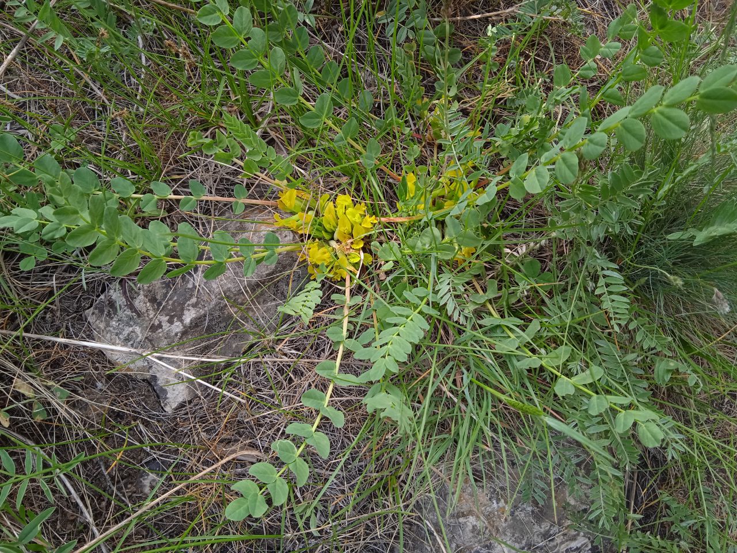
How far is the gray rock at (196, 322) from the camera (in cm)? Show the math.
Opposite edges: (108, 359), (272, 215)
True span ≈ 21.8 cm
Apparent span = √((272 - 108)² + (359 - 215)²) = 218 px
Focal length ≈ 610 px
Depth = focal length × true span / apparent span = 610 × 21.8 / 218 = 61.0 cm
